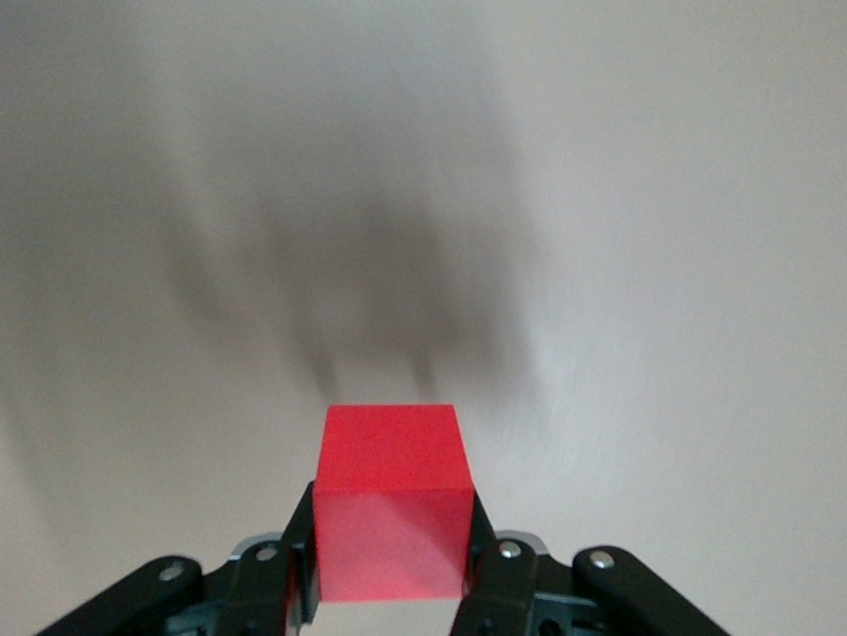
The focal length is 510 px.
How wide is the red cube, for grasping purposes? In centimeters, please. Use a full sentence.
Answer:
The real-world width of the red cube is close to 3.8 cm.
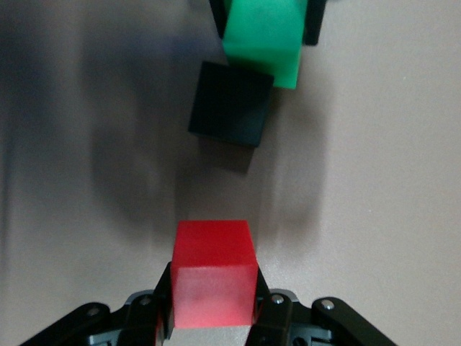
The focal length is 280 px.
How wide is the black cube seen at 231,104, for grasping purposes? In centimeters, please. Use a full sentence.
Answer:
The real-world width of the black cube seen at 231,104 is close to 3.8 cm.
